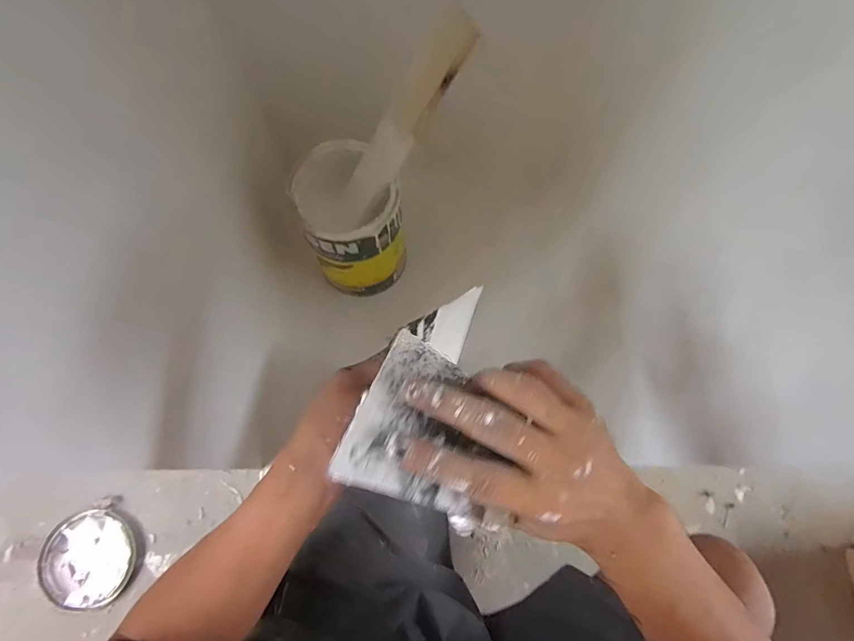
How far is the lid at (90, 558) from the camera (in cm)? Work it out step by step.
Edges: (37, 558), (143, 558)
True size ~ 17.2 cm
Size in the image = 143 - 37 = 106 px
Focal length ~ 430 px
Depth = focal length * true size / size in the image = 430 * 17.2 / 106 = 69.8 cm
